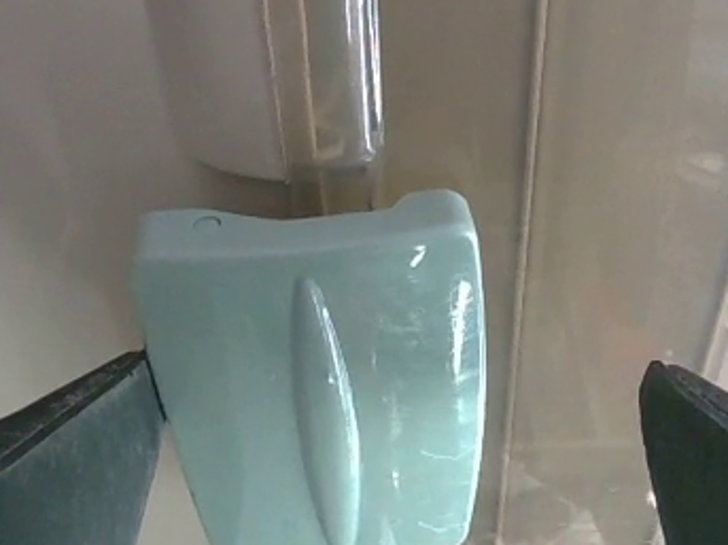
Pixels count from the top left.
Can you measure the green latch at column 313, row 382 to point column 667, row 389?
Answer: 57mm
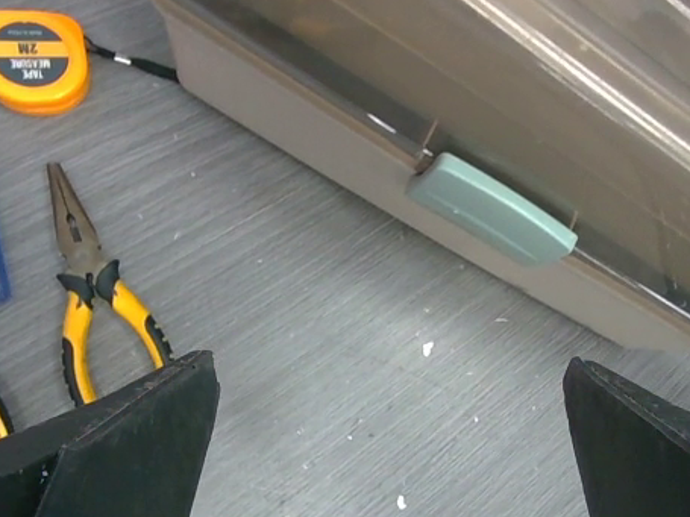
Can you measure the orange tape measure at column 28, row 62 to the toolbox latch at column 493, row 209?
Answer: 282mm
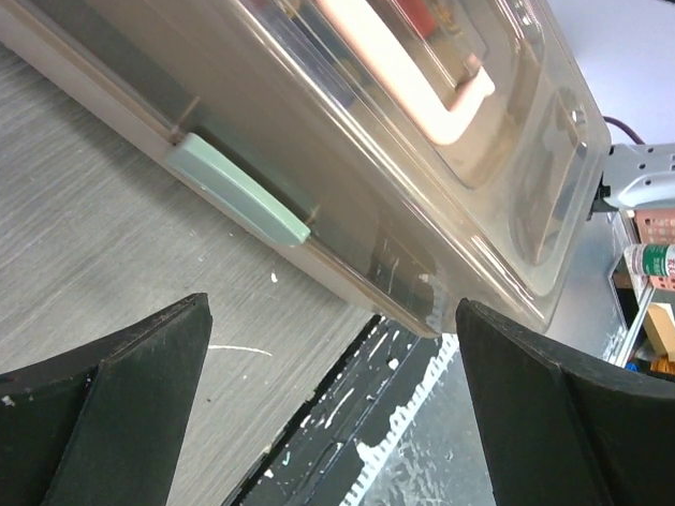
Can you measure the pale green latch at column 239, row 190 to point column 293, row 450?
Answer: 288mm
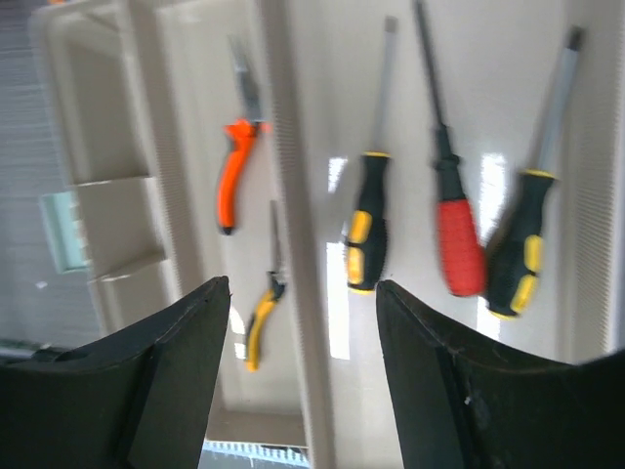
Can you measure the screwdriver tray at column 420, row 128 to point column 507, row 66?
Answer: 55mm
